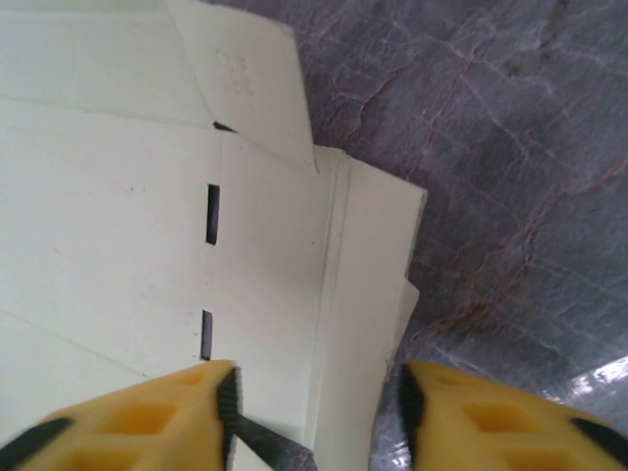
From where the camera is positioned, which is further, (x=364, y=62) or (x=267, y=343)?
(x=267, y=343)

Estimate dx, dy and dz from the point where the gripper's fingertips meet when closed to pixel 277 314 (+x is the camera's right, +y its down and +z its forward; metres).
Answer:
(-0.014, -0.008, 0.032)

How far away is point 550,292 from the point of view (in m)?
0.094

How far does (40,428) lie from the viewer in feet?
0.200

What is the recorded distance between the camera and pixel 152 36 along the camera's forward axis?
0.405ft

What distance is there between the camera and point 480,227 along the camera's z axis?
0.097 metres

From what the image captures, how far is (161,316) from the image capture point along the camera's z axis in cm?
14.5

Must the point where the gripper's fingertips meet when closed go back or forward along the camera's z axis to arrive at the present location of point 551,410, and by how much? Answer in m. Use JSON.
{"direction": "back", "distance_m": 0.028}

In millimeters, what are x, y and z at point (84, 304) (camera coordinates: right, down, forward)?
(-99, 31, 162)

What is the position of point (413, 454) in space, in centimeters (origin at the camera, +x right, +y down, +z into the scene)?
(2.3, 5.3, 9.1)

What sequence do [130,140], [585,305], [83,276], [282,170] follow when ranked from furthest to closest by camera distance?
[83,276]
[130,140]
[282,170]
[585,305]

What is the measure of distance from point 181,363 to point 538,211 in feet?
0.428

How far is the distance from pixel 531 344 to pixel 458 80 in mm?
69

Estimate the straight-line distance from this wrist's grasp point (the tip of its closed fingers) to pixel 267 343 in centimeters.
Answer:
4.0

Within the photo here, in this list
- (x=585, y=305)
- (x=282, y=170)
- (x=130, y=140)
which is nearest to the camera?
(x=585, y=305)

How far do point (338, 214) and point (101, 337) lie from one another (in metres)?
0.121

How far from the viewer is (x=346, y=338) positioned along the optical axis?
0.111 m

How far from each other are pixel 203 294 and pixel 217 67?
0.246ft

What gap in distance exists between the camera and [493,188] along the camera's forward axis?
0.311 feet

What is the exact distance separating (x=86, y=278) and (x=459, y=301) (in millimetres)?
145

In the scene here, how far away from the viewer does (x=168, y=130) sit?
128 millimetres

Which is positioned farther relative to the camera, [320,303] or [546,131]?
[320,303]

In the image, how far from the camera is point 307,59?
0.108 m

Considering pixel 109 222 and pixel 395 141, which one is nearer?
pixel 395 141

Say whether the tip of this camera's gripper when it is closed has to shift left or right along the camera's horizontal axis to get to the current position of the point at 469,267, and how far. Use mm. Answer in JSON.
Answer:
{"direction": "right", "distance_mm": 39}

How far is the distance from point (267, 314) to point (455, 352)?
59mm

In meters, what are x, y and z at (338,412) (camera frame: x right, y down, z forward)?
(0.006, 0.054, 0.114)
